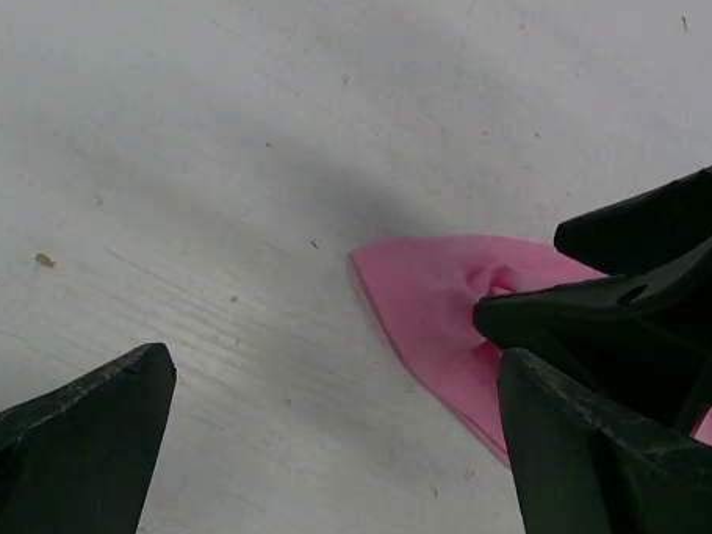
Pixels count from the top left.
The distance from the camera to the surface at (534, 35) is 348 mm.
Going straight from the surface at (129, 514) to the surface at (704, 28) covers 459 mm.
Between the surface at (100, 163) and the surface at (704, 28), the one closer to the camera is the surface at (100, 163).
The camera's distance to the surface at (271, 432) comes out to 245 mm.
The estimated depth of the surface at (179, 180) from the camera is 250 mm.
Looking through the camera, the surface at (102, 472) is about 110 mm away.
